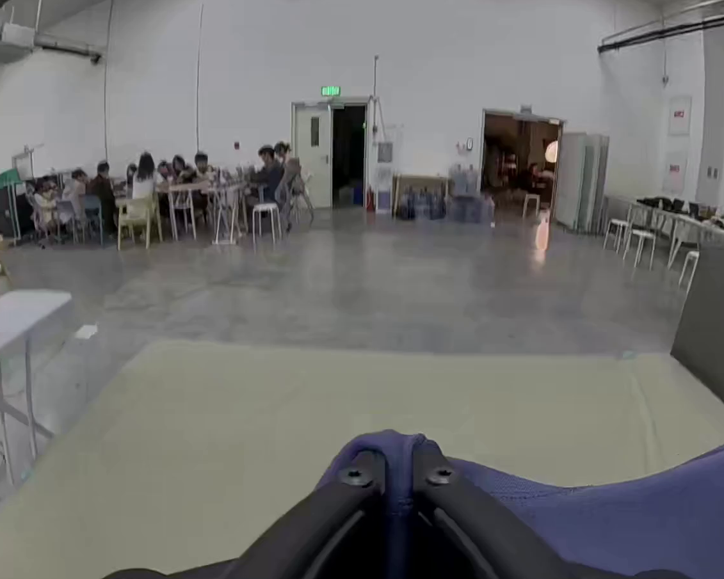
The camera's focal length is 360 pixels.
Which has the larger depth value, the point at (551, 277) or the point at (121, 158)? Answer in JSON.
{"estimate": "point at (121, 158)"}

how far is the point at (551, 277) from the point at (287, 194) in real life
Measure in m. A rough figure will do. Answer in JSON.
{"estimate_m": 3.6}

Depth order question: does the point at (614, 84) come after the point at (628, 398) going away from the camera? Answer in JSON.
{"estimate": true}

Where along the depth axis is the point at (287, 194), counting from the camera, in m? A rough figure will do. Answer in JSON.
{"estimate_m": 5.0}

